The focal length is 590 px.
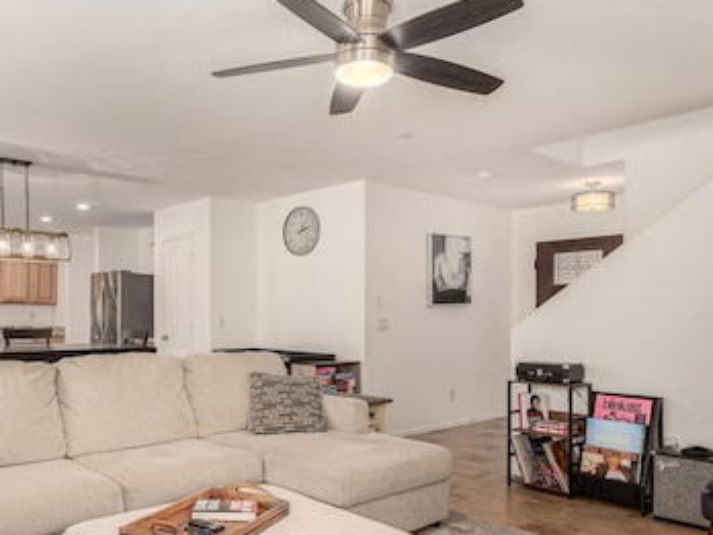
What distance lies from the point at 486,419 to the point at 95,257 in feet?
17.9

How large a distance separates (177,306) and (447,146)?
136 inches

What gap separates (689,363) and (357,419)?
6.87ft

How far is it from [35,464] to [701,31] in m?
3.54

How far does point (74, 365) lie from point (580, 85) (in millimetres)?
3056

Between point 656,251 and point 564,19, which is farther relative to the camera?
point 656,251

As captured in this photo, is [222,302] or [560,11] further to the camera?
[222,302]

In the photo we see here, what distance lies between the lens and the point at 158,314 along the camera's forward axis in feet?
21.7

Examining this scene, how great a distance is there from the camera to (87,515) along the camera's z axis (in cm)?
225

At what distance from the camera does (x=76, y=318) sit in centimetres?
823

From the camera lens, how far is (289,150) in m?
4.40

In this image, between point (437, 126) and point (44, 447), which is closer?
point (44, 447)

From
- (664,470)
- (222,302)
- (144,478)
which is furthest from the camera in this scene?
(222,302)

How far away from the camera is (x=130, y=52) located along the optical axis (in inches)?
104

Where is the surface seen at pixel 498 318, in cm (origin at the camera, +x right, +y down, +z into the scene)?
(152, 60, 701)

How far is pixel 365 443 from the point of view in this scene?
328cm

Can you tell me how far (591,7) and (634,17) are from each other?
0.77 feet

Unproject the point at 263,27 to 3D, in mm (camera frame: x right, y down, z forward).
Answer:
(-400, -977, 2493)

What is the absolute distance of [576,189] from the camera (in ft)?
20.2

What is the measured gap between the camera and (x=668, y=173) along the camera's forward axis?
14.8ft

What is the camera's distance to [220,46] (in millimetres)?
2635

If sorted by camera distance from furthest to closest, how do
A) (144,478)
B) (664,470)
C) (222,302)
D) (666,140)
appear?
(222,302) > (666,140) > (664,470) > (144,478)

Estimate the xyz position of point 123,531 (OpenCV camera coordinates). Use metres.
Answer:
(-0.77, 0.88, 1.80)
